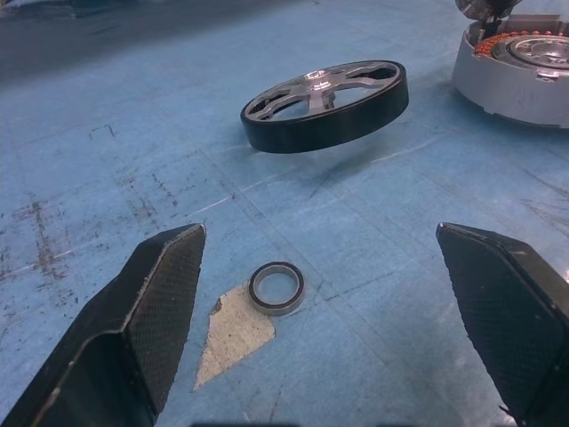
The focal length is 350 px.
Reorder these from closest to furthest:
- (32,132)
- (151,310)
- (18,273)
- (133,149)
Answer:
(151,310), (18,273), (133,149), (32,132)

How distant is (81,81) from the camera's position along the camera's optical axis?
281mm

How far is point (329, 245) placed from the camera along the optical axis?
0.14 meters

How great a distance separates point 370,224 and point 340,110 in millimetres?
49

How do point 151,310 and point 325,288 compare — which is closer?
point 151,310

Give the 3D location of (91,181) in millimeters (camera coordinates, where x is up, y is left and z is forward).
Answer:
(18, 103, 184)

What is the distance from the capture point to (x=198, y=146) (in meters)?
0.20

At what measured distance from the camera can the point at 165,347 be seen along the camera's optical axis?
0.244 feet

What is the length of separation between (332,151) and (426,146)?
0.05m

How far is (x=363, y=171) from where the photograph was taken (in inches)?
6.75

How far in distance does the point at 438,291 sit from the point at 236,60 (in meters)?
0.24

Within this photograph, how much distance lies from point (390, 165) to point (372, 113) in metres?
0.04

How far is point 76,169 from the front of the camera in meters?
0.19

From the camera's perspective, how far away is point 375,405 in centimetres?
9.9

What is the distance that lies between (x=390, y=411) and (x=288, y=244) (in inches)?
2.72

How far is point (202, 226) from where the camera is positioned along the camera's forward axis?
0.10m

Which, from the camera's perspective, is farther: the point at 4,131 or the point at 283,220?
the point at 4,131

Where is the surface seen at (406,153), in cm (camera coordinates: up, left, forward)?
(3.2, -6.3, 17.9)

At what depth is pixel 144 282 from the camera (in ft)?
0.22

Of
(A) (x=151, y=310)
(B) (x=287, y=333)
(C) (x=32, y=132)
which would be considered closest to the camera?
(A) (x=151, y=310)

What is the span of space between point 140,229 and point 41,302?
4.6cm

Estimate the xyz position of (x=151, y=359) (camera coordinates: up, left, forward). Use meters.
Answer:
(-0.028, 0.026, 0.067)

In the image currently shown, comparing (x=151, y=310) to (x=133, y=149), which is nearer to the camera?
(x=151, y=310)
